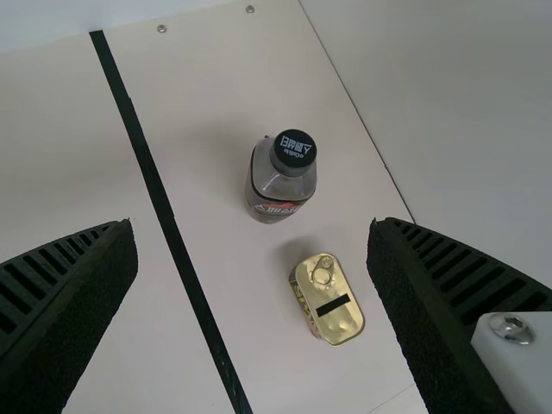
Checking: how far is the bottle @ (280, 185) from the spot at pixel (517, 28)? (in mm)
234 millimeters
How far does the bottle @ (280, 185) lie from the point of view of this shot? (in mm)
320 millimeters
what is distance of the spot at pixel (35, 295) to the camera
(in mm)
78 millimeters
